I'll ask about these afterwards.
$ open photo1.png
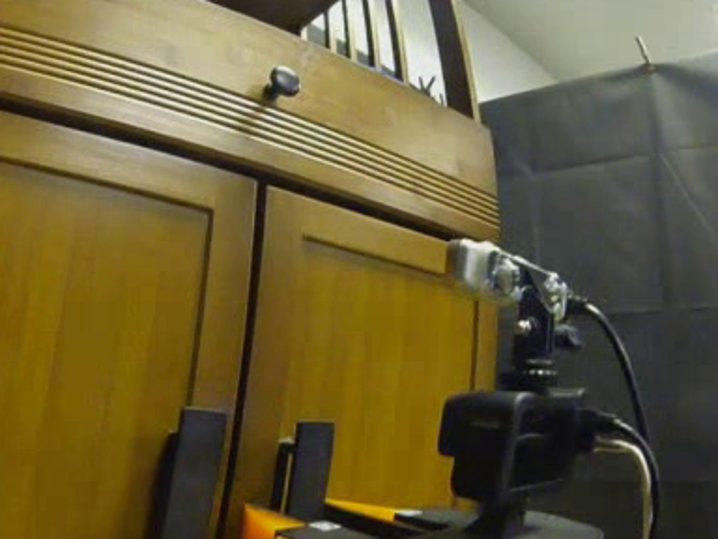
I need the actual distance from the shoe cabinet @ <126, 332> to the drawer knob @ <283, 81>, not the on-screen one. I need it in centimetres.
about 24.7 centimeters
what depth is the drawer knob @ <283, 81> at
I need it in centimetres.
about 44.1 centimeters
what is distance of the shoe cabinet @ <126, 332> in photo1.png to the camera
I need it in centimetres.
about 34.5 centimeters
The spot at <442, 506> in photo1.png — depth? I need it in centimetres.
about 52.6 centimeters
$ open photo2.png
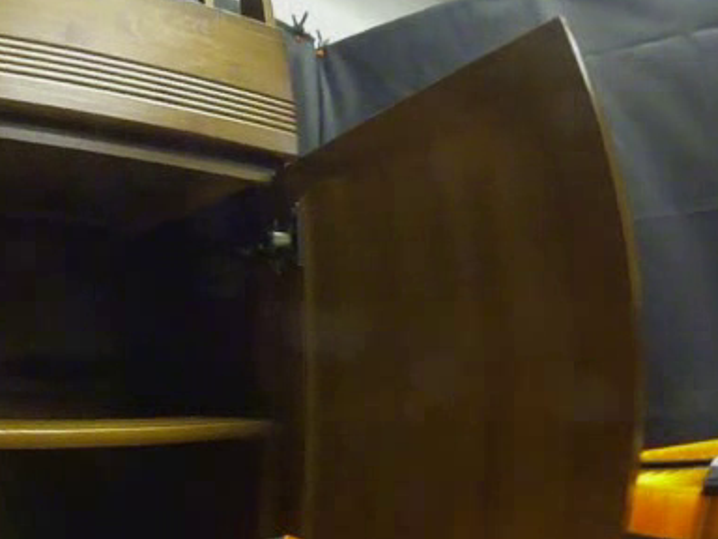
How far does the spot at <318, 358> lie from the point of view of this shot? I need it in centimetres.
about 43.5 centimeters
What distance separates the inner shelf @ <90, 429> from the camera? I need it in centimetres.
about 35.3 centimeters
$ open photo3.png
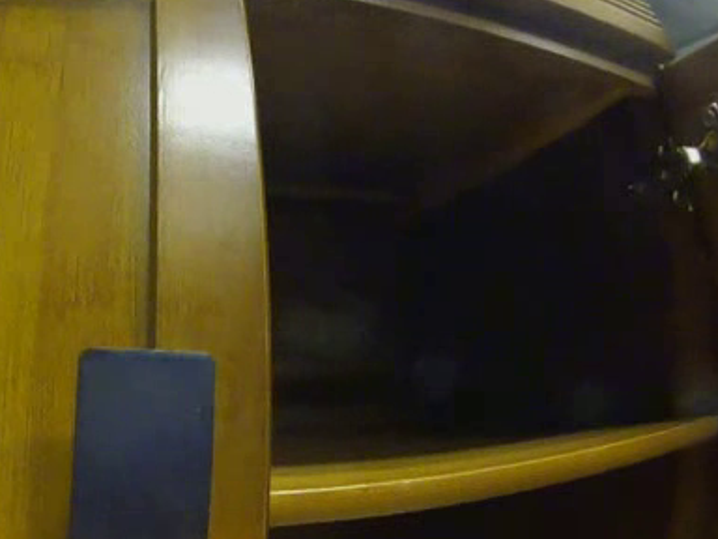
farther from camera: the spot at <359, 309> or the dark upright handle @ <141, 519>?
the spot at <359, 309>
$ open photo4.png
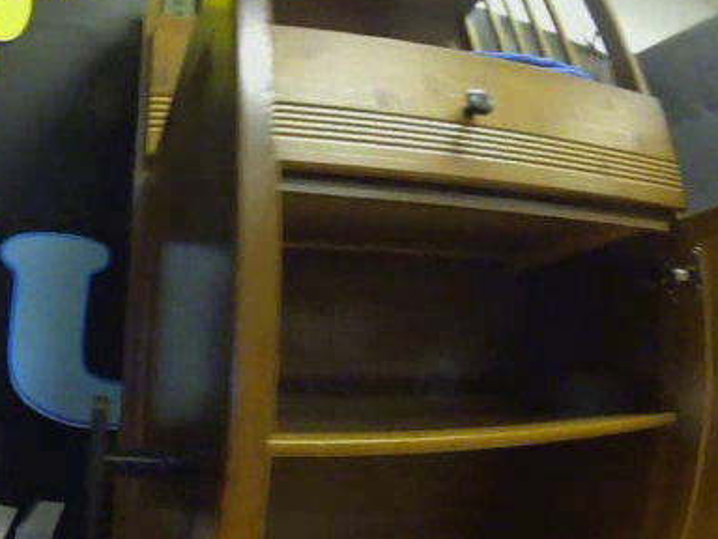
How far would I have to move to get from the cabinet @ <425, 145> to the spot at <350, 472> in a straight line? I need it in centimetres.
about 53.1 centimeters
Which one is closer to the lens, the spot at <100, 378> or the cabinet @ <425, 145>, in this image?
the cabinet @ <425, 145>
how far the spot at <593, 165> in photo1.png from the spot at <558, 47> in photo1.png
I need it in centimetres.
about 170.6 centimeters
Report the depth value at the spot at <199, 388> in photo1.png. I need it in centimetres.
about 37.1 centimeters
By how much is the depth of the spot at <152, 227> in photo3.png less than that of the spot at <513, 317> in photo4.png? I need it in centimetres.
76.5 centimeters
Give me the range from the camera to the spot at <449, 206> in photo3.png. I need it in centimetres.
about 57.8 centimeters
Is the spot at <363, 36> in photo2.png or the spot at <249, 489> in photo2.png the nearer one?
the spot at <249, 489> in photo2.png
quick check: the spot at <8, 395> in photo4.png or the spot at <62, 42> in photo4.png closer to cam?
the spot at <8, 395> in photo4.png
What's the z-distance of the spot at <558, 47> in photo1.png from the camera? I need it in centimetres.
about 276.3 centimeters
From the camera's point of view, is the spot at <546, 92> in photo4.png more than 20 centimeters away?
yes
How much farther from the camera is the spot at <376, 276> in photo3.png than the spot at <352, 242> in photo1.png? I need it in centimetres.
13.5 centimeters
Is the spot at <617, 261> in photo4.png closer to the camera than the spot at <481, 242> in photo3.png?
no
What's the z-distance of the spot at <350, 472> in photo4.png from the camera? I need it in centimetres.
about 80.7 centimeters
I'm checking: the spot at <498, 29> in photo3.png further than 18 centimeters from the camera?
yes
